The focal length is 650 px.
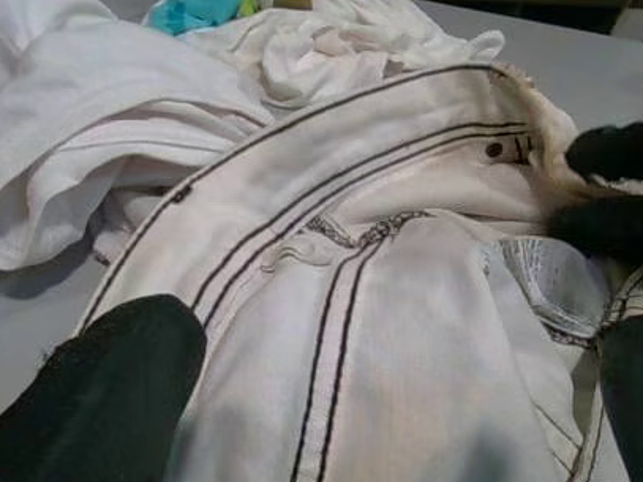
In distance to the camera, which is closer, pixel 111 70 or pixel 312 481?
pixel 312 481

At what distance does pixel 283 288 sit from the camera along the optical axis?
0.173 meters

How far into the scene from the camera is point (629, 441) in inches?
3.44

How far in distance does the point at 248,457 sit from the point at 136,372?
3.00 inches

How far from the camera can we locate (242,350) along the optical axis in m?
0.158

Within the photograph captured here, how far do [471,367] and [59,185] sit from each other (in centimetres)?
14.0

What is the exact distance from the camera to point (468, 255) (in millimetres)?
177

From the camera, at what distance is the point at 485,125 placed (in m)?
0.283

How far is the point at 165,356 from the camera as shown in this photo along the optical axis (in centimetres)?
8.9

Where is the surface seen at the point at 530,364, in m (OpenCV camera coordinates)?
(0.054, 0.032, 0.162)

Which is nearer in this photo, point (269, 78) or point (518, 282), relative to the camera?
point (518, 282)

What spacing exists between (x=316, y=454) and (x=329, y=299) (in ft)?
0.135

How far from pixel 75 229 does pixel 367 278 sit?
0.344ft

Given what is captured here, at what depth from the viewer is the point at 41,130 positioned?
0.707 feet

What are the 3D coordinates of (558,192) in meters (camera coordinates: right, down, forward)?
(0.101, -0.021, 0.269)

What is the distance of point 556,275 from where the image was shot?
22.7cm

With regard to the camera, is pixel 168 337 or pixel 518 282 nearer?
pixel 168 337

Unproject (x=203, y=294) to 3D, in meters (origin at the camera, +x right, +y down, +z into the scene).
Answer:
(-0.032, 0.015, 0.175)

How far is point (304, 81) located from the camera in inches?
16.25

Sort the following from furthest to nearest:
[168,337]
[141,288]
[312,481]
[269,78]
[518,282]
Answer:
[269,78]
[518,282]
[141,288]
[312,481]
[168,337]

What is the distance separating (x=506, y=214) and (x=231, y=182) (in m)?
0.119

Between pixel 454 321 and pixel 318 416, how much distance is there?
0.041 m

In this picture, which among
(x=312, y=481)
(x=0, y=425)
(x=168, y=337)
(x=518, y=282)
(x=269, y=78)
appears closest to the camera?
(x=0, y=425)
